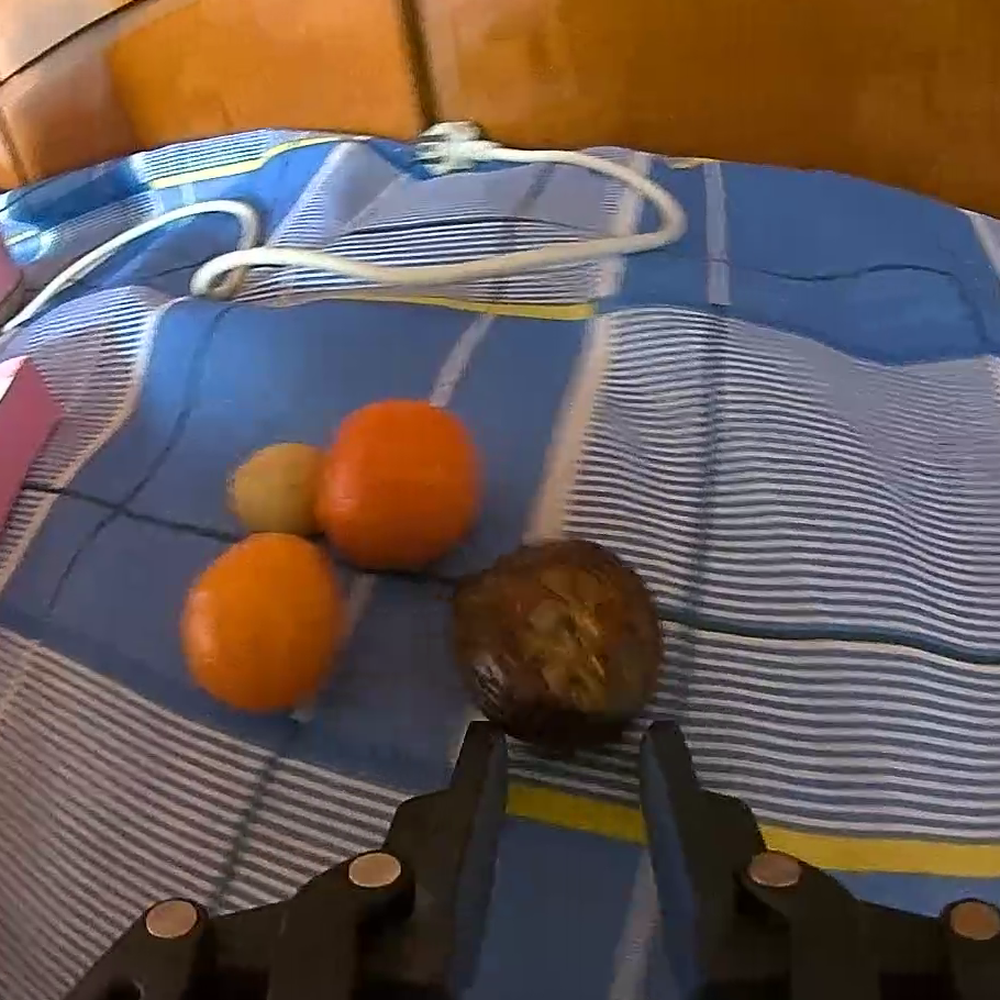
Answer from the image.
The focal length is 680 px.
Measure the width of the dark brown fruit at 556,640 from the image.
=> 3.8cm
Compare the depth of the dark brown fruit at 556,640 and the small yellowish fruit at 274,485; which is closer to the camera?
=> the dark brown fruit
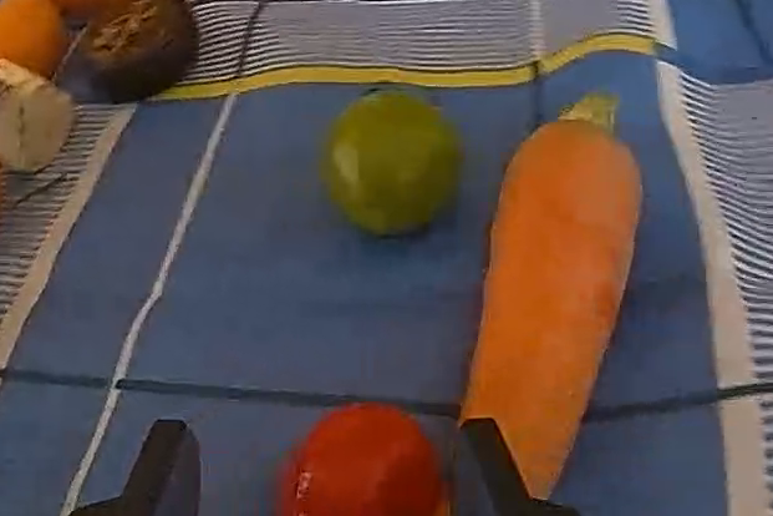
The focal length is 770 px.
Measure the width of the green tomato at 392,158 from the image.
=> 3.3cm
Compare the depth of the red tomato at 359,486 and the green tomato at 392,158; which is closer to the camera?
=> the red tomato
